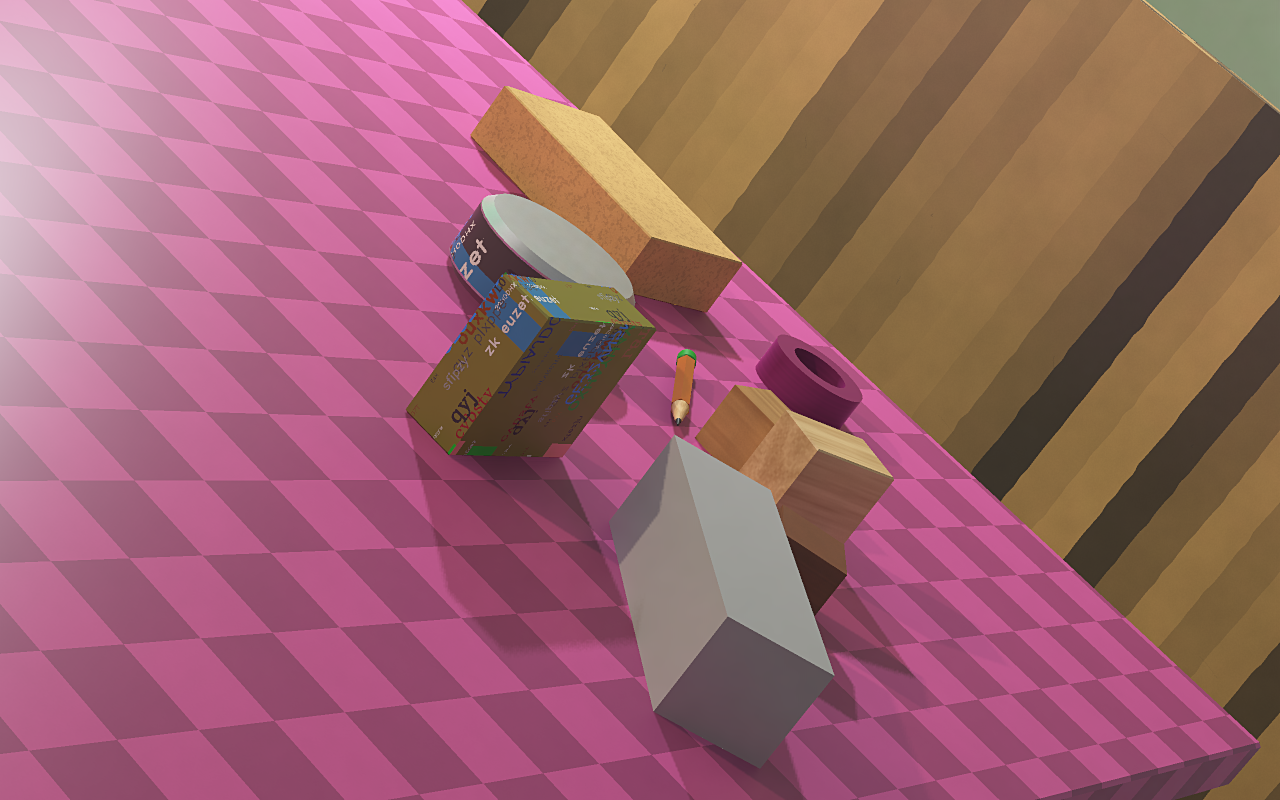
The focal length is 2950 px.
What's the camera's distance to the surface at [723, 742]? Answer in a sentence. Looking through the camera, the surface at [723, 742] is about 1084 mm away.
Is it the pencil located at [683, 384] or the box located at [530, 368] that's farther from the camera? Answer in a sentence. Comparing the pencil located at [683, 384] with the box located at [530, 368], the object at greater depth is the pencil.
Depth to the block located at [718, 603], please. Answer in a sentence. Looking through the camera, the block located at [718, 603] is about 1072 mm away.
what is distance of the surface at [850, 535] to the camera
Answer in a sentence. The distance from the camera to the surface at [850, 535] is 1331 mm.
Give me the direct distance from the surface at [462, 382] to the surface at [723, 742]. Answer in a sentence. The segment joining the surface at [462, 382] and the surface at [723, 742] has a length of 180 mm.
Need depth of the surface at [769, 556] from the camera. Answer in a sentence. The range from the camera to the surface at [769, 556] is 1139 mm.
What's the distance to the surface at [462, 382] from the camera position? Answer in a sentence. The surface at [462, 382] has a depth from the camera of 1153 mm.
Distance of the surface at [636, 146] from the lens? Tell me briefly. The surface at [636, 146] sits 1998 mm from the camera.
